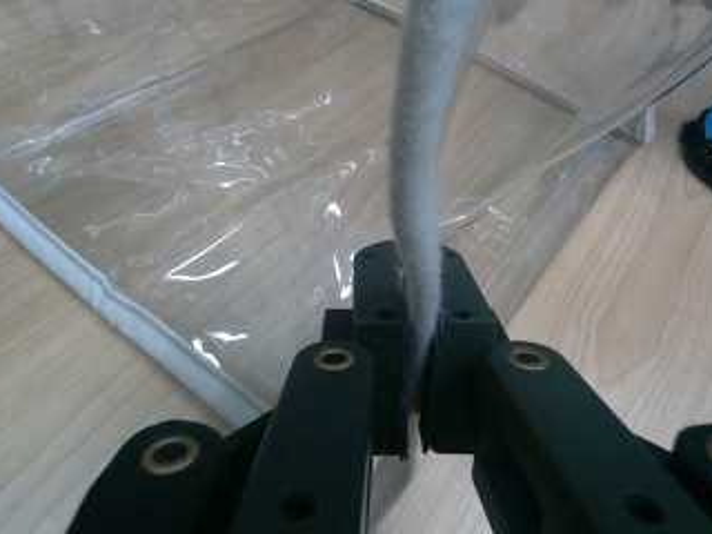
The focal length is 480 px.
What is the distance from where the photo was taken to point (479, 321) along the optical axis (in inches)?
3.15

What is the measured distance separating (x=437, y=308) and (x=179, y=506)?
4.9 cm

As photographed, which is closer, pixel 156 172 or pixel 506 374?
pixel 506 374

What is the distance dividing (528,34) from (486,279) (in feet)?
0.69

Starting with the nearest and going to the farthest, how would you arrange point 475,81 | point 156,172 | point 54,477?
point 54,477 → point 156,172 → point 475,81

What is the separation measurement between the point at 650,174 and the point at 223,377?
228 mm

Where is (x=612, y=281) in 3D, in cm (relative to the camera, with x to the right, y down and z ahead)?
(10.6, 0.6, 19.8)

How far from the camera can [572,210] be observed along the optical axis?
0.22 metres

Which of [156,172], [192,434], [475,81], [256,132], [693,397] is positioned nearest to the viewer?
[192,434]

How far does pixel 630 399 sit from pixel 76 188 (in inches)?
8.84

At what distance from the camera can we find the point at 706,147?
0.24 metres

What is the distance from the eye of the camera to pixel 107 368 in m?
0.15

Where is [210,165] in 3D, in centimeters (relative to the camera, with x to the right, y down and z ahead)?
(-6.3, -4.4, 21.0)

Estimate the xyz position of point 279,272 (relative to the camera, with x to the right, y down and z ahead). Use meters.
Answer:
(-0.029, 0.002, 0.182)

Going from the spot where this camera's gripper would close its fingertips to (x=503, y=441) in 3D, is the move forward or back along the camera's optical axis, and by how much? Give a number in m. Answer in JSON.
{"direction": "back", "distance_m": 0.043}

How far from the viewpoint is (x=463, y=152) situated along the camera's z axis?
236 millimetres

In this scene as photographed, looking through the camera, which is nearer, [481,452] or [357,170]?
[481,452]

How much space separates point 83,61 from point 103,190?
94 millimetres

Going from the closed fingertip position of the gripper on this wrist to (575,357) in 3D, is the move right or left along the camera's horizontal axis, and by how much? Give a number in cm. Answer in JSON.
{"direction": "right", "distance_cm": 7.0}

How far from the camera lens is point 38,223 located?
0.18m

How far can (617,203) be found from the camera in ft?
0.74

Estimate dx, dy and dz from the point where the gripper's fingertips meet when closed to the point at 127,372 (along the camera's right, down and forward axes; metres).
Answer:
(-0.082, 0.026, 0.039)

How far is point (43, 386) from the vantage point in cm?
14.7

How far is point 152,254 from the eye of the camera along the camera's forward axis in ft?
0.59

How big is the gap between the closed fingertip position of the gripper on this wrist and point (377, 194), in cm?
10.5

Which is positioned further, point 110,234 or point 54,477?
point 110,234

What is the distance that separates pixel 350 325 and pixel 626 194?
20.0 centimetres
